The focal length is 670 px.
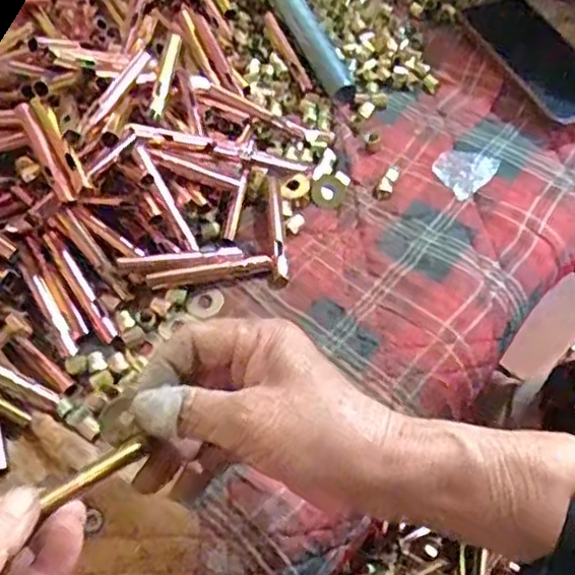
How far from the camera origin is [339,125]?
1.780ft

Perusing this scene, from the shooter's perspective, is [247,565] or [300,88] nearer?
[247,565]

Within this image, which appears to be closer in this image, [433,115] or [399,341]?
[399,341]

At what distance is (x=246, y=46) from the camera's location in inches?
22.68

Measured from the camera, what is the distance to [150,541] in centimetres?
36.1

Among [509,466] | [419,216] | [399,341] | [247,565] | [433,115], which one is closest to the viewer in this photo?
[509,466]

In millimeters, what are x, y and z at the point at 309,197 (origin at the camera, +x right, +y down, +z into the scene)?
(16, -67, 499)

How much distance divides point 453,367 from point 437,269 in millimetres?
71

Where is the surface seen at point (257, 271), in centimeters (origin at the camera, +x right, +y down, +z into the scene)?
(-2.0, -1.1, 46.1)

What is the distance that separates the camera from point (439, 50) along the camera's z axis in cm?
58.2

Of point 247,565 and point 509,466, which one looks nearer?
point 509,466

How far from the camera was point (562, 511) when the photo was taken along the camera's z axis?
289 mm

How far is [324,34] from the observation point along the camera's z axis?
572 mm

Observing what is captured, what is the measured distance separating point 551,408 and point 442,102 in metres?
0.27

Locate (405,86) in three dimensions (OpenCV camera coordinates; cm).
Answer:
(10.3, -17.5, 57.8)

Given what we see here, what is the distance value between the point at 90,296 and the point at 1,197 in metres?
0.09

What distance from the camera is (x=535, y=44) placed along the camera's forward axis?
1.962 ft

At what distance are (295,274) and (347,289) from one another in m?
0.04

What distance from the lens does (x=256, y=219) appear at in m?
0.49

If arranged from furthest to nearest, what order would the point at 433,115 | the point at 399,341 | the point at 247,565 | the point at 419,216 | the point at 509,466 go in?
the point at 433,115 > the point at 419,216 > the point at 399,341 > the point at 247,565 > the point at 509,466

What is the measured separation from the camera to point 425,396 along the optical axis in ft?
1.36

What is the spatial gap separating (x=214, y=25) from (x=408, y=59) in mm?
172

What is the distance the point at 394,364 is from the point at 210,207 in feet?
0.57
